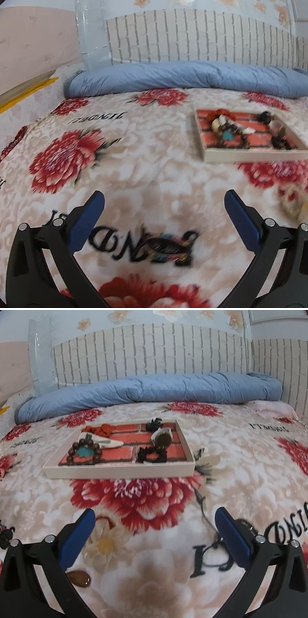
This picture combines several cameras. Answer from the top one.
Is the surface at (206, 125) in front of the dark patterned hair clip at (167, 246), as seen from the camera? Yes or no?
No.
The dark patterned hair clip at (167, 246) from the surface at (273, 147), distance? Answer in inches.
Estimated: 14.2 inches.
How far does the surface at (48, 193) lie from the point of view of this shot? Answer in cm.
Roughly 26.1 centimeters.
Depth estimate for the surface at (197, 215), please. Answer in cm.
Roughly 20.6 centimeters from the viewpoint.
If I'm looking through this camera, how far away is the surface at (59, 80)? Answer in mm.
I'd estimate 748 millimeters.
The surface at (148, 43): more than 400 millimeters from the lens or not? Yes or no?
Yes.
